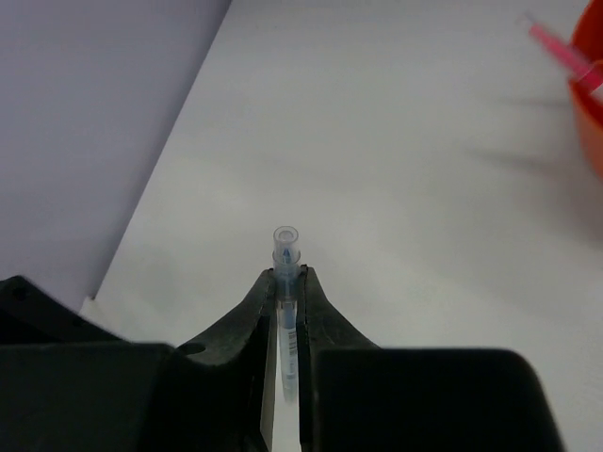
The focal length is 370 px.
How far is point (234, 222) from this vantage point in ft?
1.60

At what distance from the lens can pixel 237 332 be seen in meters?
0.09

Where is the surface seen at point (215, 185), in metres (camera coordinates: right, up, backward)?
(-0.128, 0.064, -0.544)

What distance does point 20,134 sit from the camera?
570 millimetres

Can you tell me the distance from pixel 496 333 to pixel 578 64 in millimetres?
174

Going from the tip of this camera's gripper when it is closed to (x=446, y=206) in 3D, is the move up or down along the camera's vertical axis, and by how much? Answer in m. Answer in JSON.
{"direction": "up", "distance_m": 0.038}

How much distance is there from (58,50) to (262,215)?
1.419 feet

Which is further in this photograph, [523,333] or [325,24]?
[325,24]

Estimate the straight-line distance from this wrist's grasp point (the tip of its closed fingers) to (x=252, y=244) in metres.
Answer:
0.31

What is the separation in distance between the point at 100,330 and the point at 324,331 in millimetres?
176

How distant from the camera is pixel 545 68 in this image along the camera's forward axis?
29.2cm

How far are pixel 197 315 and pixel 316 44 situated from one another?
1.274 feet

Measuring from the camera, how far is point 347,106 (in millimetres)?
419

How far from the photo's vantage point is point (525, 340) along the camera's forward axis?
24.8 centimetres

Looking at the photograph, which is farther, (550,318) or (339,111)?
(339,111)

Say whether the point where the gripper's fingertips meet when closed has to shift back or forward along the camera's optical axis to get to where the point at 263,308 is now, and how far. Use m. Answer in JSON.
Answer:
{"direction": "back", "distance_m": 0.047}

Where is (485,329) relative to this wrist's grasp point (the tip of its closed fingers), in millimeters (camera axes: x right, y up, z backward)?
(136, -53, -116)

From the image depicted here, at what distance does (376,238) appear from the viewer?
13.57 inches

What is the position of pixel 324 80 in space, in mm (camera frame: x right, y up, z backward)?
(26, 183, -457)

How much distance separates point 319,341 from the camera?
0.261ft

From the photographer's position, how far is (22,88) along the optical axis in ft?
1.82

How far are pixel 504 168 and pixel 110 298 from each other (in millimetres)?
642

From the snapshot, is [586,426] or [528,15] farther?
[528,15]

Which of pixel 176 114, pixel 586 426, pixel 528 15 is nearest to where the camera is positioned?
pixel 586 426

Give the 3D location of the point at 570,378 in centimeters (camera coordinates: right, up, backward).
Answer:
(16.5, -9.2, -22.7)

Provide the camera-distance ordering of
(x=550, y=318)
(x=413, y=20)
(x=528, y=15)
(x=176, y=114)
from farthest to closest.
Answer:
(x=176, y=114), (x=413, y=20), (x=528, y=15), (x=550, y=318)

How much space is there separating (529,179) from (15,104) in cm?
68.2
